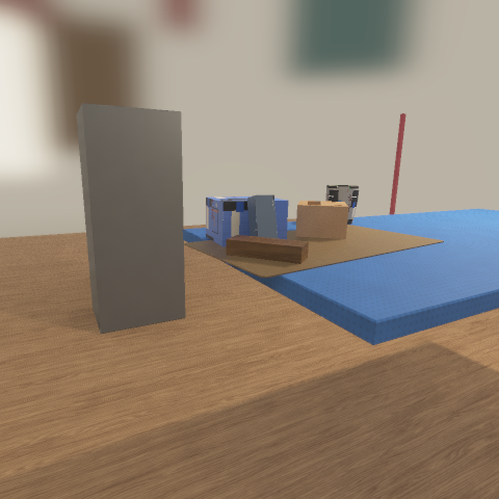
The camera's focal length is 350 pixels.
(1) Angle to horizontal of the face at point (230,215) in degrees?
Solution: 90 degrees
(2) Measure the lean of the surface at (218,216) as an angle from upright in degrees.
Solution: 0 degrees
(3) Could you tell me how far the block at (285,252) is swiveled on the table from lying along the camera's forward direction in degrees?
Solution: 68 degrees
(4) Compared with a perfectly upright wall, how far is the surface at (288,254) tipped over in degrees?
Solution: 0 degrees
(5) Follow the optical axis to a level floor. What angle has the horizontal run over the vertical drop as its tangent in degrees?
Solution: 77 degrees
